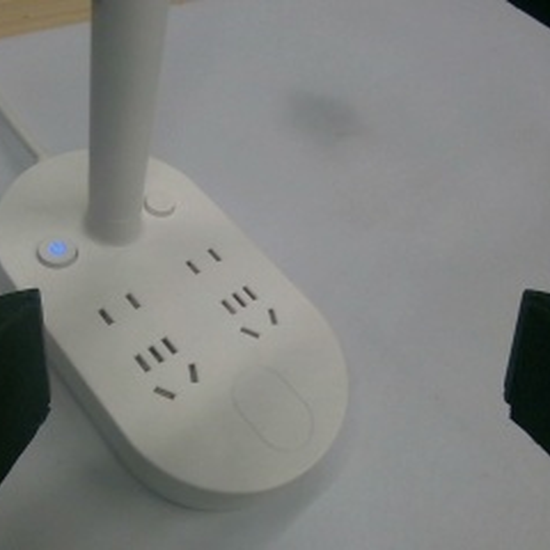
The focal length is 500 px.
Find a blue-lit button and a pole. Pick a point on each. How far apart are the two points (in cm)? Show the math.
Blue-lit button: at (53, 250), depth ≈ 20.2 cm
Pole: at (120, 113), depth ≈ 16.1 cm
Gap across the image ≈ 5.6 cm
Depth gap = 20.2 − 16.1 = 4.1 cm
Total distance = √(gap across the image² + depth gap²) = √(5.6² + 4.1²) = 6.9 cm
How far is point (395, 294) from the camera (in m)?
0.278
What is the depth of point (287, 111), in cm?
34.9
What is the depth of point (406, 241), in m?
0.303
